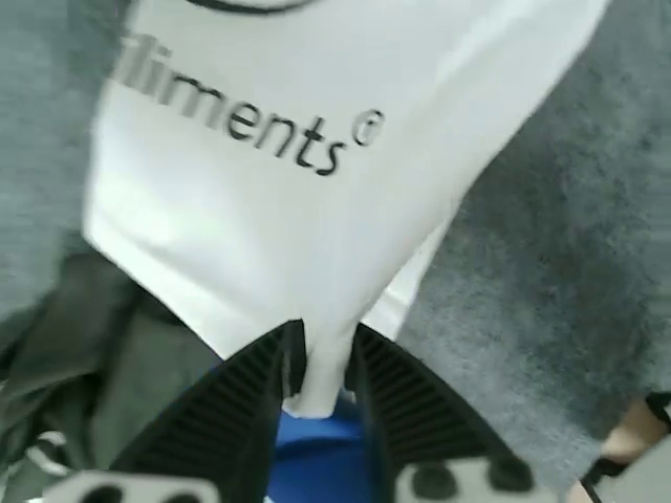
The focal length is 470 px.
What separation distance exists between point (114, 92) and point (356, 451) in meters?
0.183

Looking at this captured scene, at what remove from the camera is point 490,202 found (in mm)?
197

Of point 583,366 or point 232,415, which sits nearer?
point 232,415

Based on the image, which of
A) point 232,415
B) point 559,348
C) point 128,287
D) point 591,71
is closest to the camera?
point 232,415

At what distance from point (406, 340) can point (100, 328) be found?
0.448ft

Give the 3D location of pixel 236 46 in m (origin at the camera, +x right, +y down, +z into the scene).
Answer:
(-0.036, -0.075, 0.173)

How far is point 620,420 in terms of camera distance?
0.766 feet

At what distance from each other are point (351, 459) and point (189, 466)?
0.149 metres

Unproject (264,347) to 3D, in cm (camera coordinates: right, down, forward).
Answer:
(-1.7, 2.4, 11.7)

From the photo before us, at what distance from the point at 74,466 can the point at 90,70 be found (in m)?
0.164

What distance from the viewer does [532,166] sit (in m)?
0.191

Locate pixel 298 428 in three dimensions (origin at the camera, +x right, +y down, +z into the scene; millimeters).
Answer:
(-16, 78, 210)

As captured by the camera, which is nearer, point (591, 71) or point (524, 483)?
point (524, 483)

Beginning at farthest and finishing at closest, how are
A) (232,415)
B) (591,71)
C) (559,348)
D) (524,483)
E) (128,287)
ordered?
(559,348)
(128,287)
(591,71)
(232,415)
(524,483)

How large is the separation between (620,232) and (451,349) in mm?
88

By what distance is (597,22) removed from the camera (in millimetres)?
171

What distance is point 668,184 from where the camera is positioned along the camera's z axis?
19.2 centimetres

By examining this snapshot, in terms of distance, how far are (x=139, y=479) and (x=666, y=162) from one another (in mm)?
212

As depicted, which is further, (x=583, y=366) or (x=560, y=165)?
(x=583, y=366)

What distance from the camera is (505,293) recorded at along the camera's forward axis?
0.212m

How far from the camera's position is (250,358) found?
0.372 feet

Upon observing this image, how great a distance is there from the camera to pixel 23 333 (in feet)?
0.712

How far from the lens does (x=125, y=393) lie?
0.194 metres
